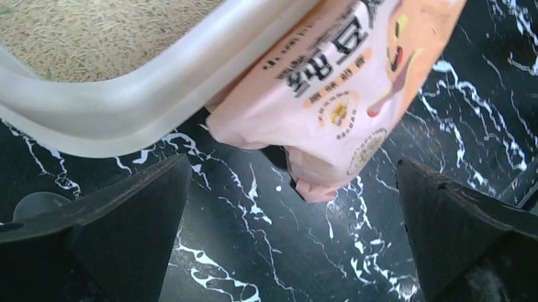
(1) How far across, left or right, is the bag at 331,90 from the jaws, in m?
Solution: Right: 0.024 m
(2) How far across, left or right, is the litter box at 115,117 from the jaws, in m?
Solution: Left: 0.099 m
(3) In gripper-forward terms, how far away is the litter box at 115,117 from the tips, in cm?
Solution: About 4.6 cm
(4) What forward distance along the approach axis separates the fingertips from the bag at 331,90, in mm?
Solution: About 75 mm
